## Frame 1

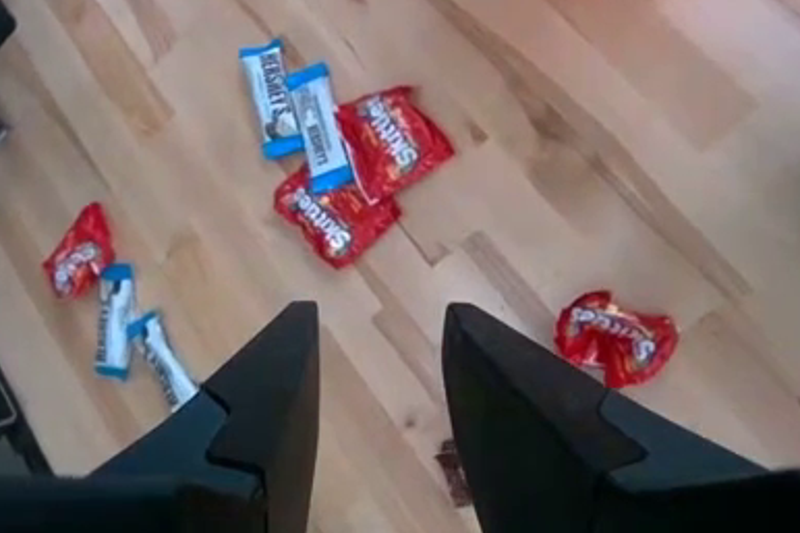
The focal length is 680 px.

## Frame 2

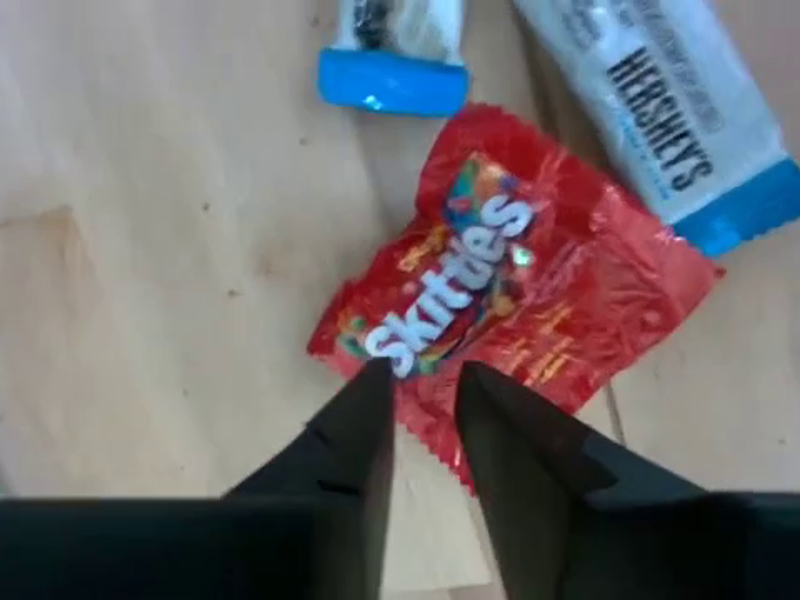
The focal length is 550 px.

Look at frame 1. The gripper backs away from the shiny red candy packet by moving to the left.
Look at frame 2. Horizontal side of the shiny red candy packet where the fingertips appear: left
